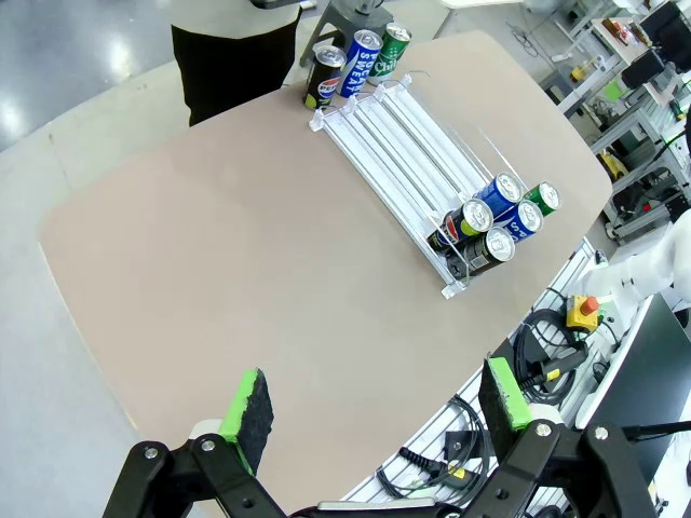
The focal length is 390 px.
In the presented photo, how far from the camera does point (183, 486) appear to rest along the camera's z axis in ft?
0.303

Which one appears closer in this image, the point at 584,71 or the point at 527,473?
the point at 527,473

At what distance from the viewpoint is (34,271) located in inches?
45.41

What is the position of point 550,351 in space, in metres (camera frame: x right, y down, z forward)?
(0.489, 0.209, 0.827)

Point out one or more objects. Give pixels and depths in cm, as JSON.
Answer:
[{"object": "table", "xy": [217, 271], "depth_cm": 52.9}]

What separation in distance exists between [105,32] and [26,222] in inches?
45.90

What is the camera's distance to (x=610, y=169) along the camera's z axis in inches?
83.43

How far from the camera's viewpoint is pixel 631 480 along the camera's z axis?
0.068 meters

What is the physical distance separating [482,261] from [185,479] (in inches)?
20.53

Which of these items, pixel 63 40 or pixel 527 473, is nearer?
pixel 527 473

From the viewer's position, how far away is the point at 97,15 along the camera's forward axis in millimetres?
1600

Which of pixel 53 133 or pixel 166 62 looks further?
pixel 166 62

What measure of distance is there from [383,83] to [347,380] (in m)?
0.566

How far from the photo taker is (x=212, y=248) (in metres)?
0.536

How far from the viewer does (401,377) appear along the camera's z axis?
1.836 ft

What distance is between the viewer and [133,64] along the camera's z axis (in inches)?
61.96

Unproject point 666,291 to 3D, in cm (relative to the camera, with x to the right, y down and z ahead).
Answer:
(191.0, 16.8, 175.0)

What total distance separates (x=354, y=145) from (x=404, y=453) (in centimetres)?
56.3
